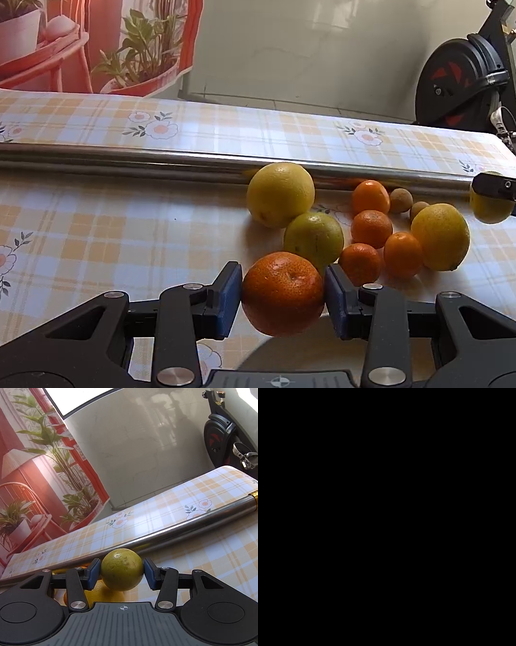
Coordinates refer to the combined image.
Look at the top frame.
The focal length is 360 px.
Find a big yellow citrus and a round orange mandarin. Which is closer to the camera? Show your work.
Big yellow citrus: at (282, 194), depth ≈ 28.6 cm
Round orange mandarin: at (283, 286), depth ≈ 12.7 cm
Depths: 12.7 < 28.6
Closer: round orange mandarin
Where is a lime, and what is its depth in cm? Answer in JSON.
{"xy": [487, 209], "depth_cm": 29.0}
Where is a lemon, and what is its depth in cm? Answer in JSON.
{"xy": [440, 237], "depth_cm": 29.1}
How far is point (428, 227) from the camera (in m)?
0.300
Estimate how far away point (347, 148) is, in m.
0.447
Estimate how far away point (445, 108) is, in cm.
121.9
